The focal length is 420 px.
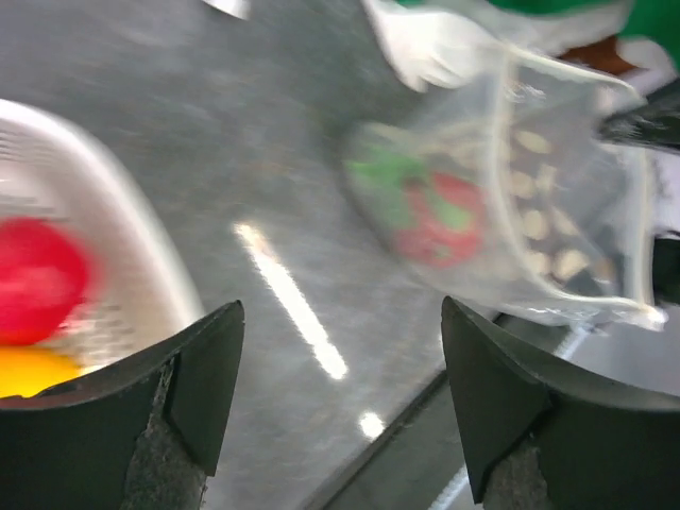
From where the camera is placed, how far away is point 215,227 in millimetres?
365

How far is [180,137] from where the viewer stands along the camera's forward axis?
1.145 ft

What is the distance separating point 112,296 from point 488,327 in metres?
0.303

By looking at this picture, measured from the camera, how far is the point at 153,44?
1.108 feet

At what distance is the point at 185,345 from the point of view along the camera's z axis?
0.324 ft

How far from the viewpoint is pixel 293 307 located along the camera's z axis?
1.320ft

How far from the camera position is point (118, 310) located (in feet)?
1.060

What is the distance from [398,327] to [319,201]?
0.167 m

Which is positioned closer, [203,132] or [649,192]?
[649,192]

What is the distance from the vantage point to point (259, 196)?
1.259 feet

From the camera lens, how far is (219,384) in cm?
11.8

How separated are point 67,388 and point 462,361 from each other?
9.5 cm

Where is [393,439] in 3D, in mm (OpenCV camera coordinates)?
(53, 205, 464)

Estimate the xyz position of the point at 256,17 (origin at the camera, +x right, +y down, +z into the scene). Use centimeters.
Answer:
(-8.2, -22.0, 38.0)

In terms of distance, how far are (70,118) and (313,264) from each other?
23.2 centimetres

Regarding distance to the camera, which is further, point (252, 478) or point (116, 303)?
point (252, 478)

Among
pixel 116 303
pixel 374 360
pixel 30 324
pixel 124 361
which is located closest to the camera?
pixel 124 361
